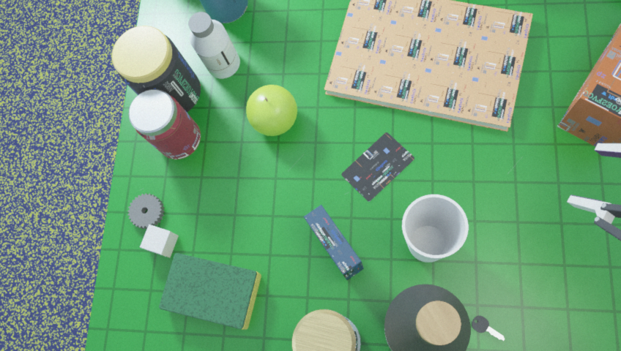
Query: If I'm looking through this camera, how far away is the spot at pixel (337, 333)?
Result: roughly 22.4 inches
Query: I want to know how far the book near (432, 58) is from the bottle near (429, 320).
Result: roughly 18.0 inches
Query: What's nearer the camera in this picture, the spot at pixel (520, 21) or the bottle near (429, 320)?
Result: the bottle near (429, 320)
Query: Please tell me the depth of the book near (432, 58) as seen from the camera.
Result: roughly 29.9 inches
Query: Check: the sponge near (210, 291) nearer than 20 inches to camera?
Result: no
Query: depth from camera for the spot at pixel (567, 341)
Result: roughly 25.7 inches
Query: Check if the spot at pixel (563, 80) is closer to camera than the spot at pixel (18, 33).
Result: yes
